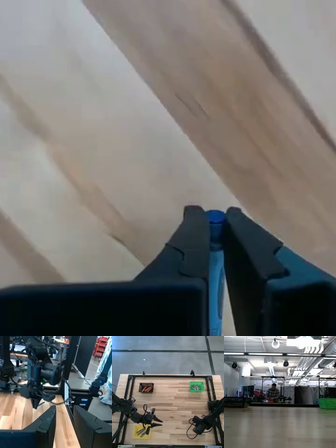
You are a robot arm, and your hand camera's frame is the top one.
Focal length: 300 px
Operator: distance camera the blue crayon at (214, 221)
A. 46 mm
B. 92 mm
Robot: B
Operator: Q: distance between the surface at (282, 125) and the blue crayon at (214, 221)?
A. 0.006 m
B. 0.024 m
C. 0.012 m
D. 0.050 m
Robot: D
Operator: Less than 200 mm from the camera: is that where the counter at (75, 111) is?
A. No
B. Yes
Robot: B
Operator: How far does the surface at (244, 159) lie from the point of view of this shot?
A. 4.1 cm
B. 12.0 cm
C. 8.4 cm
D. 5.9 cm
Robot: B
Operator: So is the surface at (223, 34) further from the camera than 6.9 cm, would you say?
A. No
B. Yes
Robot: B
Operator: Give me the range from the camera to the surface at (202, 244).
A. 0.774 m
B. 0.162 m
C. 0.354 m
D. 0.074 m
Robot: D
